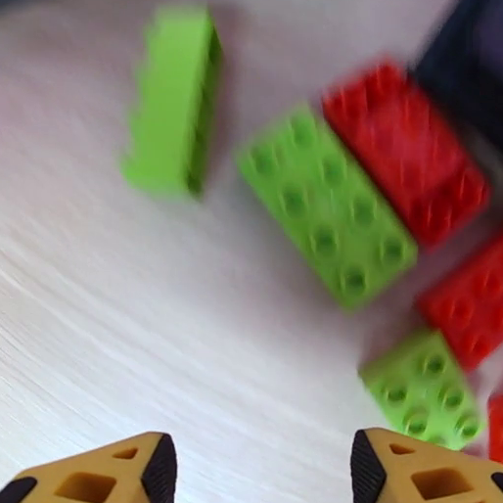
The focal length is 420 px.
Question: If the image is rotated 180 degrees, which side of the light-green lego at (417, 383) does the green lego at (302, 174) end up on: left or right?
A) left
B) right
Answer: B

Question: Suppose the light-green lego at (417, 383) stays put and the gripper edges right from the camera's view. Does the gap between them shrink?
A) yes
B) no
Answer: A

